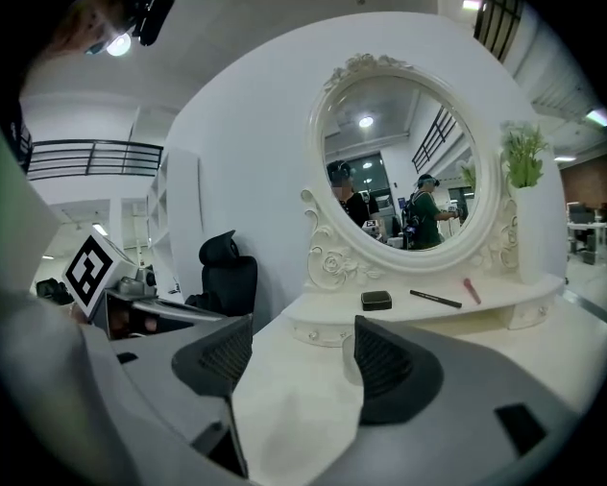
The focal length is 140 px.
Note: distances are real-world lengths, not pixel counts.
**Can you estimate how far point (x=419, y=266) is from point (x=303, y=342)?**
34.7 cm

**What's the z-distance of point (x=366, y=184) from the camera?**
37.7 cm

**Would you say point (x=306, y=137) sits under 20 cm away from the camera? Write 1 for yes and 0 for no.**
0

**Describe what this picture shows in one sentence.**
A fisheye view past two dark gripper jaws shows a white vanity table with an ornate oval mirror, a few small items and a green plant in a white vase, in a bright indoor space with a black office chair nearby.

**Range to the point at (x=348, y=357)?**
20.0 cm

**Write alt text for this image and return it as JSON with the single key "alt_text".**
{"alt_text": "Wide-angle view from a gripper facing a white dressing table with a carved oval mirror that reflects people wearing caps."}

